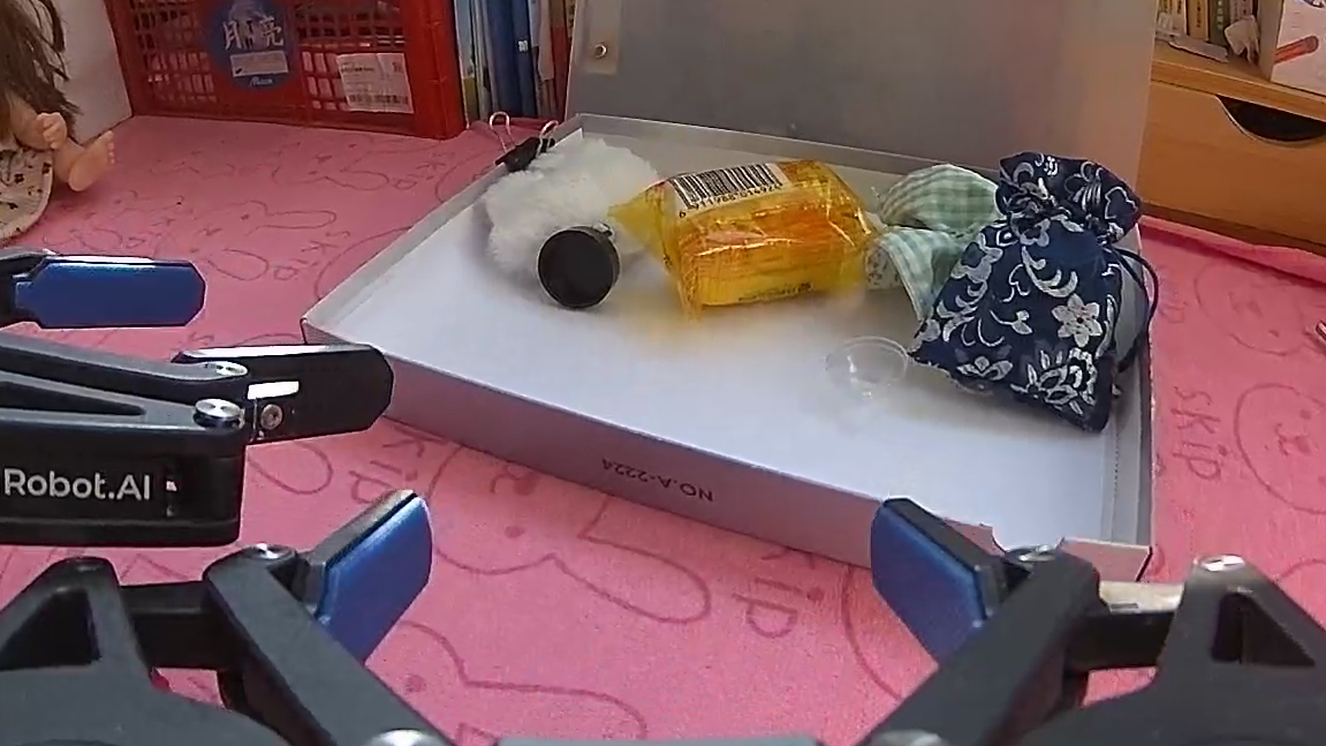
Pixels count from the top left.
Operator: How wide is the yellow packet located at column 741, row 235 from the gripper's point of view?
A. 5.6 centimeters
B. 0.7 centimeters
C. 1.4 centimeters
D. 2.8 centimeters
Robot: A.
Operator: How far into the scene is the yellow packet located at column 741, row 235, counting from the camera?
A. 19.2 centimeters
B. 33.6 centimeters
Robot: B.
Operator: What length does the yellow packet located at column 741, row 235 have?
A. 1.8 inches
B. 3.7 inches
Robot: B.
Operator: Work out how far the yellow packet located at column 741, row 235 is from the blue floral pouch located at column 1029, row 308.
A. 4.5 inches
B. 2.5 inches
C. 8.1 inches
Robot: A.
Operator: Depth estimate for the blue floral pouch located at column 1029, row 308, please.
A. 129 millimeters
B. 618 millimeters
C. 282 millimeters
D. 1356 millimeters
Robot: C.
